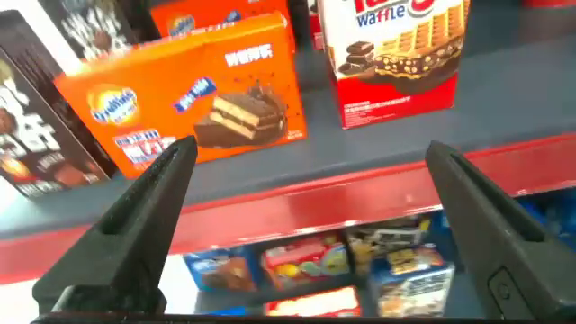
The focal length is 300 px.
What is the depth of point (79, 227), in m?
0.237
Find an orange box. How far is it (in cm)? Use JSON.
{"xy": [207, 99], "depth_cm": 23.1}
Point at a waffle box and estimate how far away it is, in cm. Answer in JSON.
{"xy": [395, 54], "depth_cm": 22.1}
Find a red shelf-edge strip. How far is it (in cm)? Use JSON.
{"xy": [298, 205], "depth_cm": 22.4}
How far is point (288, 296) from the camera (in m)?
0.562
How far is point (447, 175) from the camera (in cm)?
10.6
